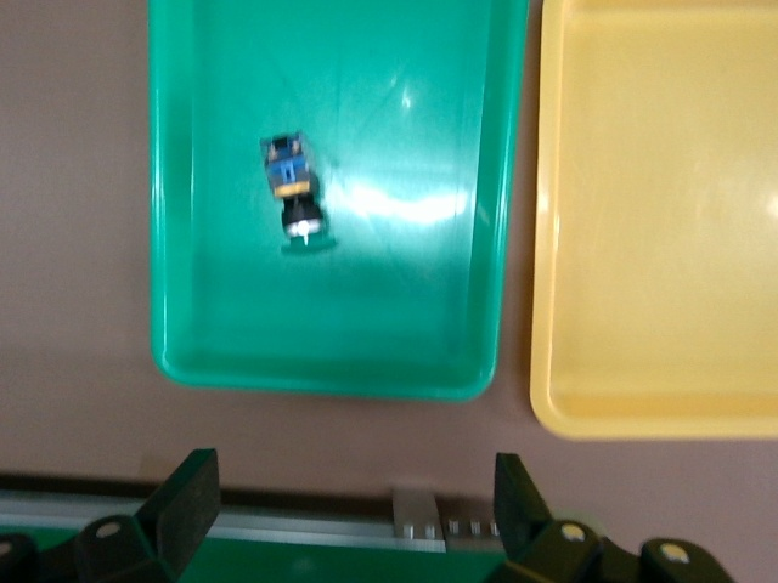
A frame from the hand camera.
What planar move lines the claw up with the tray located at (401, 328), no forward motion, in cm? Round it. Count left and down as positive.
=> [-2, -1]
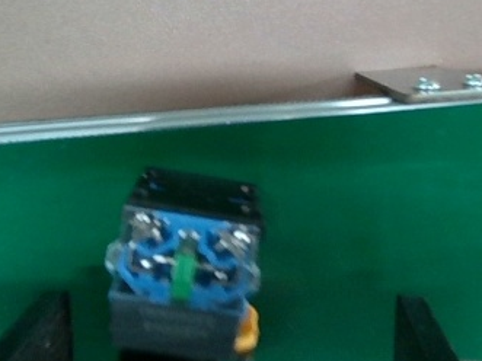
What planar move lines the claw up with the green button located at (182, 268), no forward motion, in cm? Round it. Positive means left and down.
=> [1, -3]
